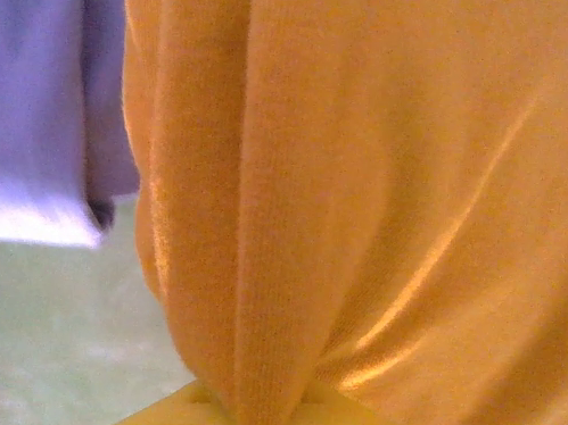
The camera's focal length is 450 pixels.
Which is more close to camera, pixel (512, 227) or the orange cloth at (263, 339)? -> the orange cloth at (263, 339)
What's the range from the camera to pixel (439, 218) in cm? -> 14.4 centimeters
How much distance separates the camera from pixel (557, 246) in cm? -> 15.7 centimeters
